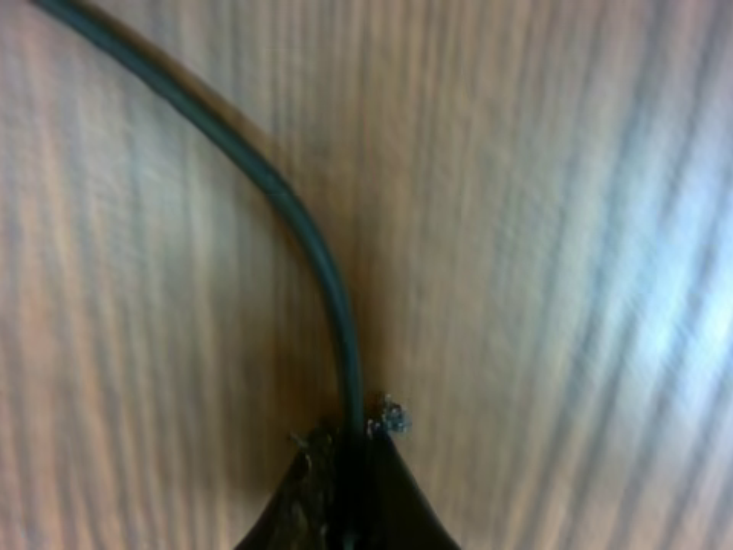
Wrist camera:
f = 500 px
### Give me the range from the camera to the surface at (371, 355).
9.0 cm.

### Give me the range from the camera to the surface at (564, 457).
9.5 cm.

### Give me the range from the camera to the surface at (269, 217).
8.3 cm.

